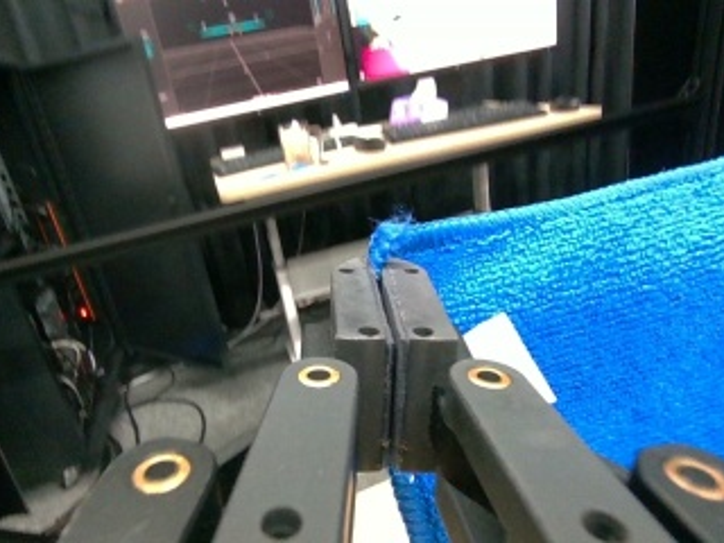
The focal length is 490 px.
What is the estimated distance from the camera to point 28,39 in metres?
1.506

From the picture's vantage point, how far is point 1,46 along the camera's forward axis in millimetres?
1505

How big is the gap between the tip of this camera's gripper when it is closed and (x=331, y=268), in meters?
1.574

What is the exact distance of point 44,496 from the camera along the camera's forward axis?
1269 mm

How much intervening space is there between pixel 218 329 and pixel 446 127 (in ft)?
2.870

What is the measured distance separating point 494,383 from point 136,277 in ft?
5.515

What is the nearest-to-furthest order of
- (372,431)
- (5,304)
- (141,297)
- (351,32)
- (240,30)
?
(372,431) → (5,304) → (240,30) → (351,32) → (141,297)

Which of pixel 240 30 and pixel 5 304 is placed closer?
pixel 5 304

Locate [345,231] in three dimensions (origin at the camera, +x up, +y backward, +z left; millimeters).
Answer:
(164, -2045, 74)

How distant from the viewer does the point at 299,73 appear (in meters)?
1.435

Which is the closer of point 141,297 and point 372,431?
point 372,431

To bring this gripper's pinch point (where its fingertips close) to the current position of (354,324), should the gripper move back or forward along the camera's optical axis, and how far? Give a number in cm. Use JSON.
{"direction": "back", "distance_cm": 2.8}

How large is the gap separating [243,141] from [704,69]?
1.340m

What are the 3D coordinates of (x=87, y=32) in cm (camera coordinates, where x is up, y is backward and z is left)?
(79.8, -156.7, 91.8)

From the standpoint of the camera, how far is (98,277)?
169.6 centimetres

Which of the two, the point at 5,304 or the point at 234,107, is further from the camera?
the point at 234,107

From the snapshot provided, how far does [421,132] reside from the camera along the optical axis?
132.6 cm

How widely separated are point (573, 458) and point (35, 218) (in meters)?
1.905

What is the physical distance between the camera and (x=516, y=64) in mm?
2115

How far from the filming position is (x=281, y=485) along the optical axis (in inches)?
2.01

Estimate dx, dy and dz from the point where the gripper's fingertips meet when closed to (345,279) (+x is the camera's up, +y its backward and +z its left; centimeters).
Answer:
(0.6, 0.0, 0.5)

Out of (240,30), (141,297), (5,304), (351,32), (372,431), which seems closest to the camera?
(372,431)

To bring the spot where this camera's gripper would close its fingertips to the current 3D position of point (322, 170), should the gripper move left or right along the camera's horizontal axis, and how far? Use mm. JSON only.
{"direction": "left", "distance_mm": 94}

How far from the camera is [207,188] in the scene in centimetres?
175.5

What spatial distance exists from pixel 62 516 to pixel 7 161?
1.102 m

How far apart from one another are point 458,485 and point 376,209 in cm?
201.6

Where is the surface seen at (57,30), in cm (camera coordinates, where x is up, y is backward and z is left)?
(79.6, -154.0, 100.4)
